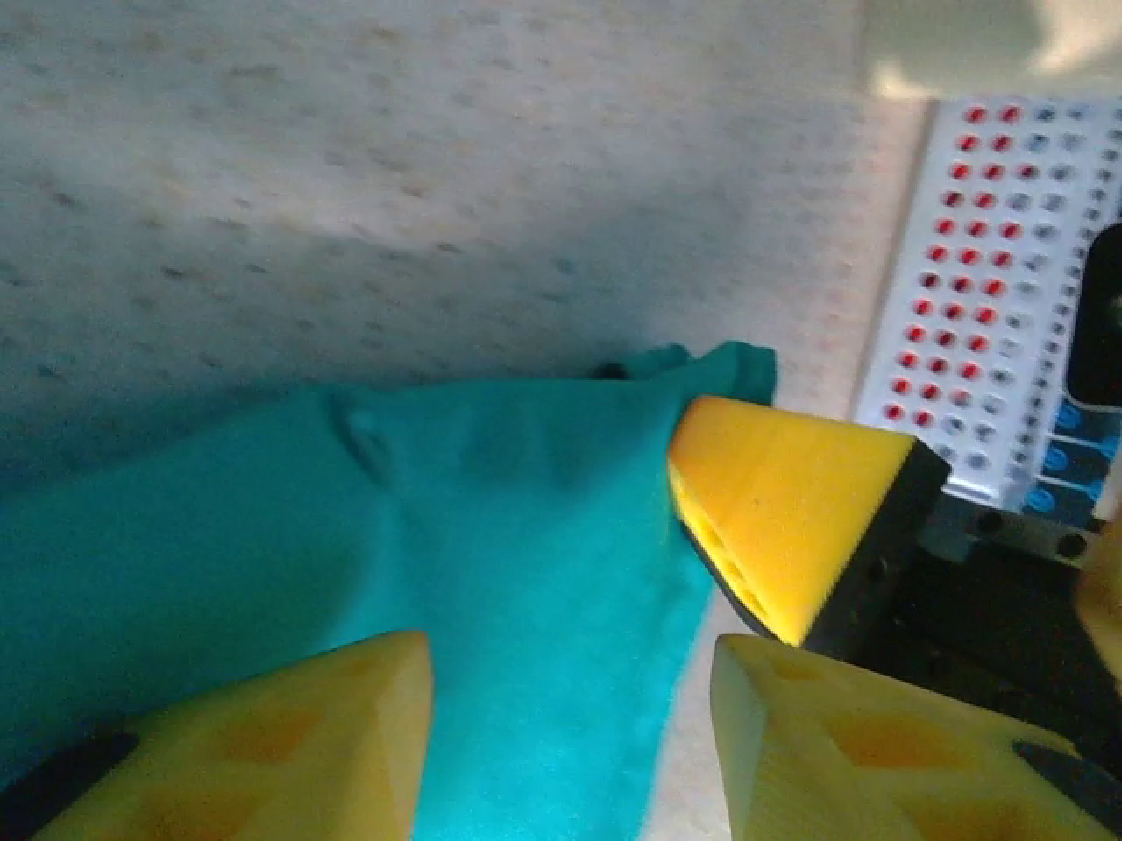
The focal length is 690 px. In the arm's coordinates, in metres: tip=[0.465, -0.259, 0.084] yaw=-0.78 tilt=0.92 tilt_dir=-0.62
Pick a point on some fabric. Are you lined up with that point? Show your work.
Fabric: pixel (493, 517)
Spot straight below the gripper: (403, 579)
Offset right in the picture ≈ 0.020 m
Offset up in the picture ≈ 0.004 m
Picture right, in the arm's axes = (cos(yaw), sin(yaw)) = (cos(-0.78), sin(-0.78)) = (0.711, -0.703)
Picture up, in the arm's axes = (-sin(yaw), cos(yaw)) = (0.703, 0.711)
Move = offset right · picture right + offset up · picture up = 0.020 · (0.711, -0.703) + 0.004 · (0.703, 0.711) = (0.017, -0.011) m
Target = tip + move = (0.465, -0.259) + (0.017, -0.011) = (0.482, -0.270) m
Length of the move = √(0.017² + (-0.011)²) = 0.02025 m
Lined up (within 0.02 m)? 0.02025 ≥ 0.02, so no
